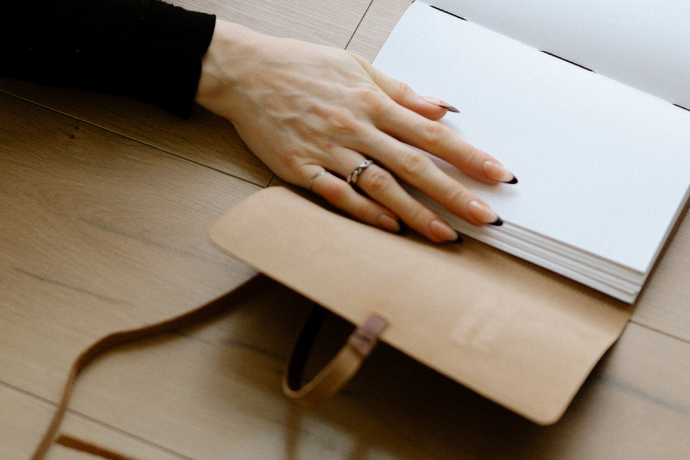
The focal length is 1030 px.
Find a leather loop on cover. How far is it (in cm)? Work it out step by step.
Location: (335, 365)
Edges: (286, 394), (379, 316)
Size in the image = √((379 − 286)² + (394 − 316)²) = 121 px
True size ≈ 6.0 cm
Depth = focal length × true size ÷ size in the image = 1030 × 6.0 ÷ 121 = 51.1 cm
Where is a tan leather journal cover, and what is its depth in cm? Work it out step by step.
Location: (445, 293)
Edges: (214, 243), (627, 320)
Size in the image = √((627 − 214)² + (320 − 243)²) = 420 px
True size ≈ 21.0 cm
Depth = focal length × true size ÷ size in the image = 1030 × 21.0 ÷ 420 = 51.5 cm
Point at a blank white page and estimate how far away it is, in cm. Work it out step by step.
Location: (557, 135)
Edges: (394, 31), (677, 214)
Size in the image = √((677 − 394)² + (214 − 31)²) = 337 px
True size ≈ 18.7 cm
Depth = focal length × true size ÷ size in the image = 1030 × 18.7 ÷ 337 = 57.2 cm
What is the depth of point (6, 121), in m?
0.610
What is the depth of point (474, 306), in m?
0.512
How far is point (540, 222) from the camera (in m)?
0.552
